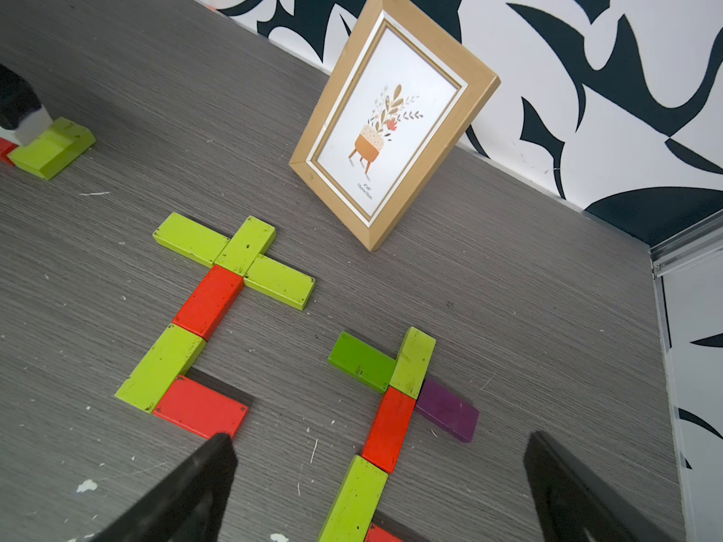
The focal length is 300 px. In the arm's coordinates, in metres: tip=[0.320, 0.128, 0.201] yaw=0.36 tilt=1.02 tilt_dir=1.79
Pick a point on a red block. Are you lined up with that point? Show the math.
Red block: pixel (195, 407)
Where the gripper would land if lowered straight down: (336, 460)
Gap right in the image ≈ -0.112 m
Gap up in the image ≈ 0.030 m
Image right, in the arm's axes = (cos(yaw), sin(yaw)) = (cos(0.36), sin(0.36)) = (0.936, 0.352)
Image up, in the arm's axes = (-sin(yaw), cos(yaw)) = (-0.352, 0.936)
Move = gap right × image right + gap up × image up = -0.112 × (0.936, 0.352) + 0.030 × (-0.352, 0.936) = (-0.115, -0.011) m
Goal = tip + move = (0.320, 0.128) + (-0.115, -0.011) = (0.205, 0.117) m
Distance to move = √((-0.115)² + (-0.011)²) = 0.116 m
Lined up (within 0.02 m)? 0.116 ≥ 0.02, so no
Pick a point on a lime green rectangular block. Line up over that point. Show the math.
Lime green rectangular block: pixel (354, 505)
Where the gripper would land if lowered straight down: (336, 460)
Gap right in the image ≈ 0.016 m
Gap up in the image ≈ -0.028 m
Image right, in the arm's axes = (cos(yaw), sin(yaw)) = (cos(0.36), sin(0.36)) = (0.936, 0.352)
Image up, in the arm's axes = (-sin(yaw), cos(yaw)) = (-0.352, 0.936)
Move = gap right × image right + gap up × image up = 0.016 × (0.936, 0.352) + (-0.028) × (-0.352, 0.936) = (0.025, -0.021) m
Goal = tip + move = (0.320, 0.128) + (0.025, -0.021) = (0.345, 0.107) m
Distance to move = √(0.025² + (-0.021)²) = 0.033 m
Lined up to begin with (within 0.02 m)? 0.033 ≥ 0.02, so no
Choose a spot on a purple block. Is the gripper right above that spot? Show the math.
Purple block: pixel (442, 407)
Where the gripper would land if lowered straight down: (336, 460)
Gap right in the image ≈ 0.093 m
Gap up in the image ≈ 0.040 m
Image right, in the arm's axes = (cos(yaw), sin(yaw)) = (cos(0.36), sin(0.36)) = (0.936, 0.352)
Image up, in the arm's axes = (-sin(yaw), cos(yaw)) = (-0.352, 0.936)
Move = gap right × image right + gap up × image up = 0.093 × (0.936, 0.352) + 0.040 × (-0.352, 0.936) = (0.073, 0.070) m
Goal = tip + move = (0.320, 0.128) + (0.073, 0.070) = (0.393, 0.198) m
Distance to move = √(0.073² + 0.070²) = 0.101 m
Lined up (within 0.02 m)? 0.101 ≥ 0.02, so no
